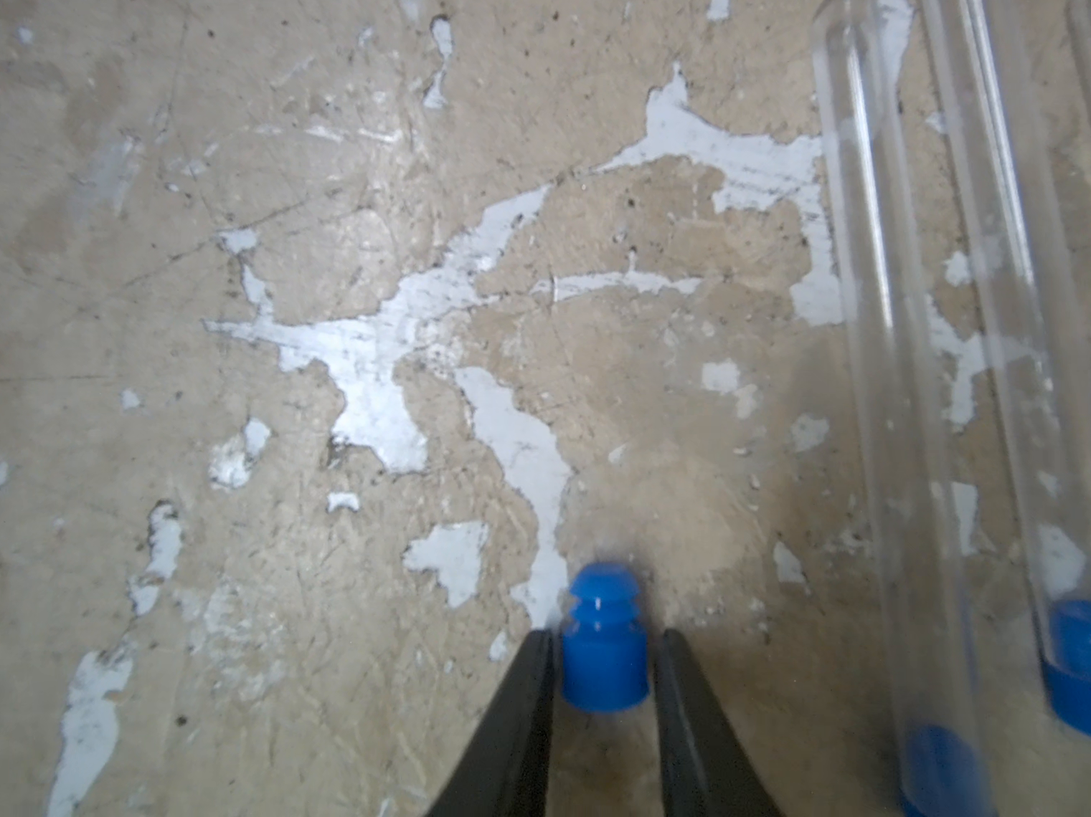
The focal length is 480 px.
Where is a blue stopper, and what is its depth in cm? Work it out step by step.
Pixel: (604, 658)
Opposite edges: (562, 638), (647, 637)
Size in the image = sqrt((647 - 562)^2 + (638 - 637)^2) = 85 px
Real size ≈ 1.6 cm
Depth = focal length * real size / size in the image = 480 * 1.6 / 85 = 9.0 cm
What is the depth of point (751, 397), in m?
0.102
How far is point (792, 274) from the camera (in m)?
0.103
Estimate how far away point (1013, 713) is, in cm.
10.4
